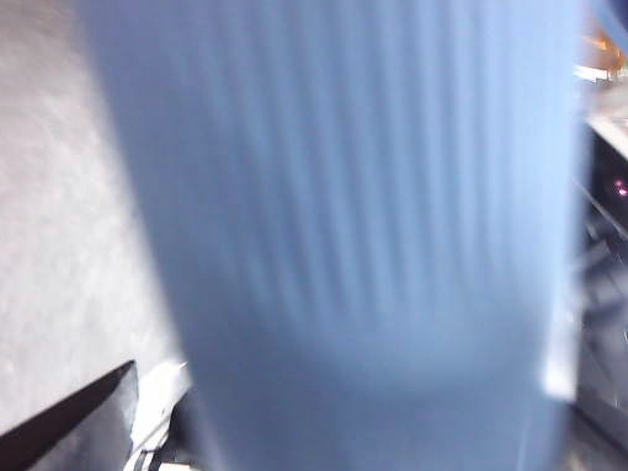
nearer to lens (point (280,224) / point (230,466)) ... Point (280,224).
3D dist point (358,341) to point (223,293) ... 2 cm.
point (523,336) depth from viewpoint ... 8 cm.
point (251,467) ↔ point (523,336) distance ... 4 cm.
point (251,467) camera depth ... 8 cm.
